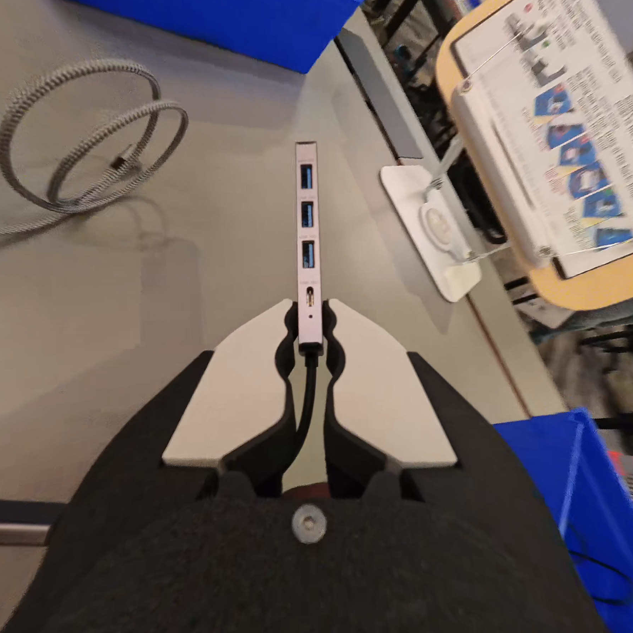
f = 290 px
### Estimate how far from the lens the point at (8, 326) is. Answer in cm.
around 14.2 centimeters

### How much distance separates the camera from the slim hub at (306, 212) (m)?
around 0.131 meters

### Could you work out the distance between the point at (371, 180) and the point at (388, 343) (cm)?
around 36.9 centimeters

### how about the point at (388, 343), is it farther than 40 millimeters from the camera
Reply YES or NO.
YES

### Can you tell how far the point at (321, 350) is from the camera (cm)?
around 11.9 centimeters

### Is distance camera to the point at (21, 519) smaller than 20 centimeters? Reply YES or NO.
YES

